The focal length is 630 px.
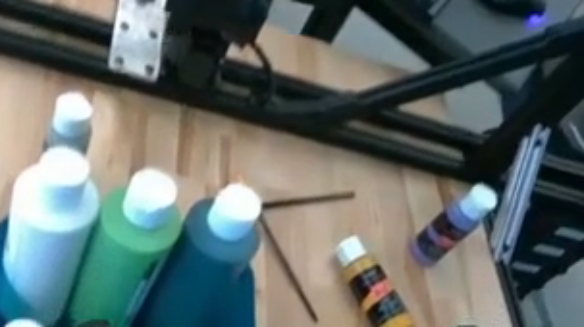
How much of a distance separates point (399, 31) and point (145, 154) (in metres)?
0.435

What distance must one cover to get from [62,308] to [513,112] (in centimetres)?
52.1

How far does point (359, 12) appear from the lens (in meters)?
0.924

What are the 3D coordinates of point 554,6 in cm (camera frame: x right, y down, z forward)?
(40.3, -24.0, 105.0)

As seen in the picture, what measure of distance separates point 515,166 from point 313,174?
9.03 inches

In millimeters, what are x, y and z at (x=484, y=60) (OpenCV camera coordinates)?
(186, -98, 650)

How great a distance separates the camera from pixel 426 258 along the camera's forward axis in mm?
643

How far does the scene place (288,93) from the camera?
28.06 inches

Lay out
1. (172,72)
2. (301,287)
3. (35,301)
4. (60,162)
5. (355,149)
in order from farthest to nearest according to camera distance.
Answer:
(355,149) → (172,72) → (301,287) → (35,301) → (60,162)

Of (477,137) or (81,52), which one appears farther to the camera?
(477,137)

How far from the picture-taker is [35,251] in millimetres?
348

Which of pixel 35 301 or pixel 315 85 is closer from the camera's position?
pixel 35 301

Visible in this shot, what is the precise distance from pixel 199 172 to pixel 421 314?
25.3 centimetres

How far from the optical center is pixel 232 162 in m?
0.623

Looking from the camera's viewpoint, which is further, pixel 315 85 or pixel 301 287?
pixel 315 85

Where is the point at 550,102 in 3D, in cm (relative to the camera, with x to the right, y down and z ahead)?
(26.3, -6.0, 68.4)

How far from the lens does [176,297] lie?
40.8cm

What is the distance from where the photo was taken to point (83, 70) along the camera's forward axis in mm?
602

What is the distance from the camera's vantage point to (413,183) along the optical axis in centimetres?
72.3

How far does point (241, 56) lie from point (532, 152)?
33.5 cm

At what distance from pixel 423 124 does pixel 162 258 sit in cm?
47.5

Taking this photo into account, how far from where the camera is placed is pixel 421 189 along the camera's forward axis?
2.363 feet

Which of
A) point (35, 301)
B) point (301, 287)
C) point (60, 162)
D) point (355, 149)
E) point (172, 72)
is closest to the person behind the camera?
point (60, 162)
